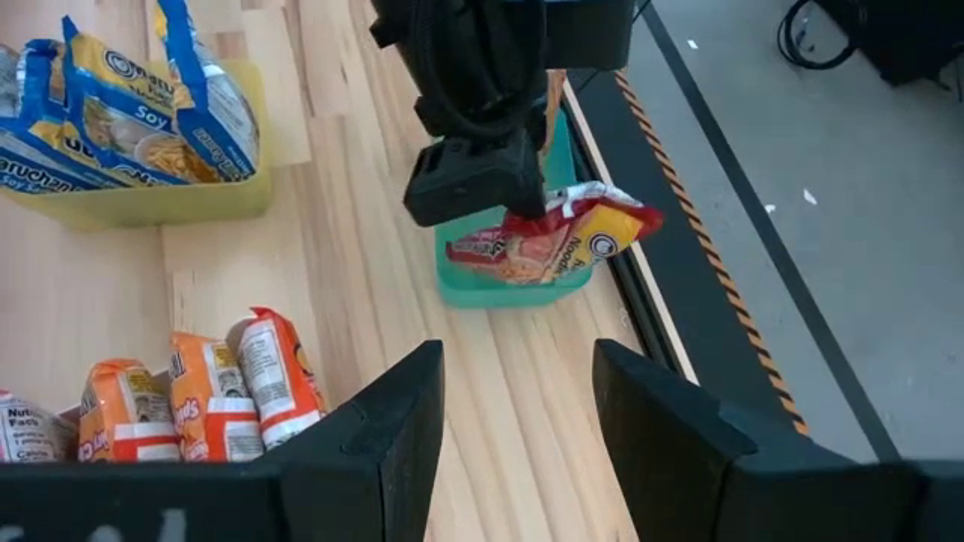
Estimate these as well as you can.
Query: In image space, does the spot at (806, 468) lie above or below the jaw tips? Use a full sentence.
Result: The spot at (806, 468) appears below the jaw tips in the frame.
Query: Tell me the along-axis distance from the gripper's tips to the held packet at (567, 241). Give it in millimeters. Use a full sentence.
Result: Projected onto the approach axis, the distance from the fingertips to the held packet at (567, 241) comes to 219 mm.
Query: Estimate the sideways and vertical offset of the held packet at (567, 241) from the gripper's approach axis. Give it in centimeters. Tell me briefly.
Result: The gripper should go 4.7 cm right and 3.9 cm down.
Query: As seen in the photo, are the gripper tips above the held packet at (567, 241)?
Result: No.
